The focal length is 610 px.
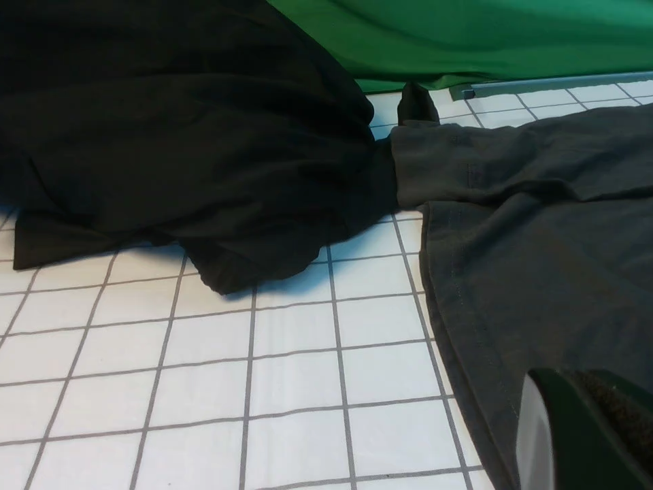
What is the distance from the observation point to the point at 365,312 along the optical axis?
0.348 metres

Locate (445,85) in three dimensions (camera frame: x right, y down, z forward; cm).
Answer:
(12.0, -16.0, 61.6)

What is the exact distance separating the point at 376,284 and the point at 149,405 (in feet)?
0.474

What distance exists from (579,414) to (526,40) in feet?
1.891

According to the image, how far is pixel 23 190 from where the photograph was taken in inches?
15.66

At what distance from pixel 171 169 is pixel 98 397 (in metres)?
0.133

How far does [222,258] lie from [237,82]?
122 millimetres

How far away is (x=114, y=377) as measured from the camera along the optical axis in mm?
323

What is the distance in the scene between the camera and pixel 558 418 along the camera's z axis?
0.094 meters

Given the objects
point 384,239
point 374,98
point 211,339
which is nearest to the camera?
point 211,339

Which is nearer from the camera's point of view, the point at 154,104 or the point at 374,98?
the point at 154,104

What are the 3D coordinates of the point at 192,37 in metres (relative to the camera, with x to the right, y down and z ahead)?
(-0.092, -0.143, 0.428)

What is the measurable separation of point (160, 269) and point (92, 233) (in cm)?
5.4

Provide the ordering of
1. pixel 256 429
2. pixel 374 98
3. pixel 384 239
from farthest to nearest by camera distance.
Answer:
pixel 374 98, pixel 384 239, pixel 256 429

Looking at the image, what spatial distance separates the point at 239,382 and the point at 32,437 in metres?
0.099

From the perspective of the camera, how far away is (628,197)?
41.3 centimetres

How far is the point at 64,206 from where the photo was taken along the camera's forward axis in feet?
1.295

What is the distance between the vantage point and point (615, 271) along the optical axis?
349 mm

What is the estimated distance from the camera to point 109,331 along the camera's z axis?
13.92 inches

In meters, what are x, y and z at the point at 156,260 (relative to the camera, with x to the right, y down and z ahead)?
(-0.112, 0.010, 0.410)

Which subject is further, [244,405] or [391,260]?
[391,260]

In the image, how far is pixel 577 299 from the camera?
329mm
